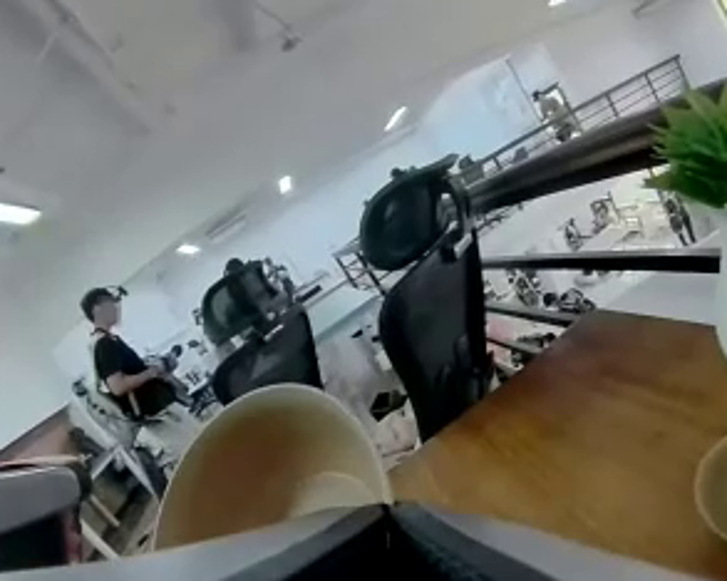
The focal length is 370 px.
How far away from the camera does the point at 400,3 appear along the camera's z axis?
429.1 centimetres

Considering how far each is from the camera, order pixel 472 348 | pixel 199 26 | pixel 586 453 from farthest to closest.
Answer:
pixel 199 26, pixel 472 348, pixel 586 453

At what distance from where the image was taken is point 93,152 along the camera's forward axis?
388.3 centimetres

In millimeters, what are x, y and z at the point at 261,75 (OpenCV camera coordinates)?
(-1249, -2616, 4237)

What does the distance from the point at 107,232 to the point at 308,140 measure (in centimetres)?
275.8

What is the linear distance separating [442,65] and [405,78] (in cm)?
58.6

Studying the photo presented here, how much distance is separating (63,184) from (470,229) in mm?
5068

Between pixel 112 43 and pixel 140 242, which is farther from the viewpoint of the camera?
pixel 140 242

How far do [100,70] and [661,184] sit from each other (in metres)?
4.01

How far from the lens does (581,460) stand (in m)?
0.38

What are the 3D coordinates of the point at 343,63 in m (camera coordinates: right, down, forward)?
(-0.278, -2.893, 4.444)

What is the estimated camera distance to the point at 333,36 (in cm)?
427.2

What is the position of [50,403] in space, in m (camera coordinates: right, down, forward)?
(-4.005, 1.341, 3.899)

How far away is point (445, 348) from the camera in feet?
2.73

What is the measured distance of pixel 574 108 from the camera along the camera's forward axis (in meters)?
5.26

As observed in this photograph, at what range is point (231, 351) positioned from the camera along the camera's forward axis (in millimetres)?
1208

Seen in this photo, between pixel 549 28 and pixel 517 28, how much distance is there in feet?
2.03

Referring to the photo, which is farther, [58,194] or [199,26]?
[58,194]

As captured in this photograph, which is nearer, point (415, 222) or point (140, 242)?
point (415, 222)

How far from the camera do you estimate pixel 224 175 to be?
4.50 metres

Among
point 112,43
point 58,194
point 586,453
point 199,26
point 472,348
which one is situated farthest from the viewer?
point 58,194

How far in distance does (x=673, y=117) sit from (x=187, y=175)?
490.4cm

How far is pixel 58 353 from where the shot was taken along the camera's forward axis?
4.29 metres
